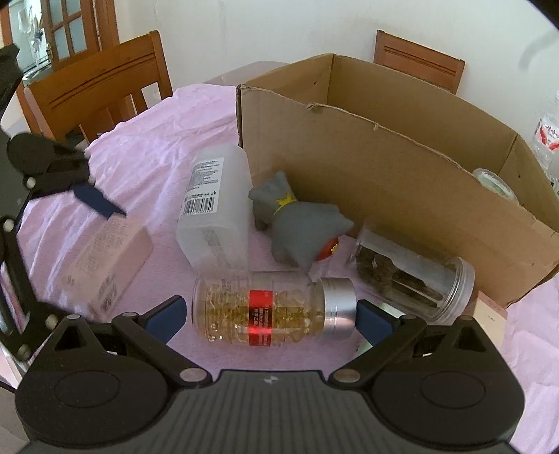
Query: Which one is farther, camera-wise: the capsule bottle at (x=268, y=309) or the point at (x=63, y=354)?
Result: capsule bottle at (x=268, y=309)
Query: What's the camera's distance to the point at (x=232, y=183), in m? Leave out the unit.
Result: 0.166
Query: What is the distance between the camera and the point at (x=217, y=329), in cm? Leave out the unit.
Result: 13.4
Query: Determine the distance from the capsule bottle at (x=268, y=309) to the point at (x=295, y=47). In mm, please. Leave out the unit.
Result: 1245
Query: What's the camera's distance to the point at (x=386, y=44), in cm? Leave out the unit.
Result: 73.1
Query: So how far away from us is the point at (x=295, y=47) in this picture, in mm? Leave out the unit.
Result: 958
